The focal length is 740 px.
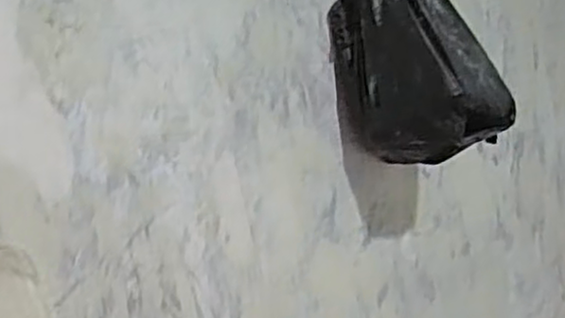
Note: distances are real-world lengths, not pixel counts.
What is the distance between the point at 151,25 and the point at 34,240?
0.138 m

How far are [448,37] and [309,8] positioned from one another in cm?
10.9

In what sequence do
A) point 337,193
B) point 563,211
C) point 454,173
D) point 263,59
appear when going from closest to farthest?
point 263,59
point 337,193
point 454,173
point 563,211

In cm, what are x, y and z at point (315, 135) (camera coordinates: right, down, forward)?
(2.6, -1.8, 57.7)

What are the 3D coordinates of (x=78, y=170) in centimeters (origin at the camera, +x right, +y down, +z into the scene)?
(-10.9, 0.6, 41.5)

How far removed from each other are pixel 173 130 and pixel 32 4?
0.377 feet

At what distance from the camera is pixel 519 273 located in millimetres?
909

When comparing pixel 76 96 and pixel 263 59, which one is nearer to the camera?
pixel 76 96

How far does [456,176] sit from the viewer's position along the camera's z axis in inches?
29.88

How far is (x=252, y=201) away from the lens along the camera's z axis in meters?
0.523

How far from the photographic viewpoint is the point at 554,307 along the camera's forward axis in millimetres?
1019

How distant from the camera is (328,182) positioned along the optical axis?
59.4 cm

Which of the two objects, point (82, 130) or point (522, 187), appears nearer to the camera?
point (82, 130)

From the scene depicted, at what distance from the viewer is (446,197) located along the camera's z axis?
2.449 ft

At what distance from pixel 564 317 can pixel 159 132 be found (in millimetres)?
808

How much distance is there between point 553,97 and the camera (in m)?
0.984

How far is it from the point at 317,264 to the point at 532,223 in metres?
0.455

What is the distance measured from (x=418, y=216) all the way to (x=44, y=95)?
41.1 centimetres

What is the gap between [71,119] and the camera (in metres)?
0.410

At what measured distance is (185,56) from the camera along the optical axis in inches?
18.37

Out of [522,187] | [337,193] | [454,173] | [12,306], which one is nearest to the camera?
[12,306]

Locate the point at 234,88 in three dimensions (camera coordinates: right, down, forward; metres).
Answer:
(-0.032, -0.048, 0.503)

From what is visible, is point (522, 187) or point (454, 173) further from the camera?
point (522, 187)
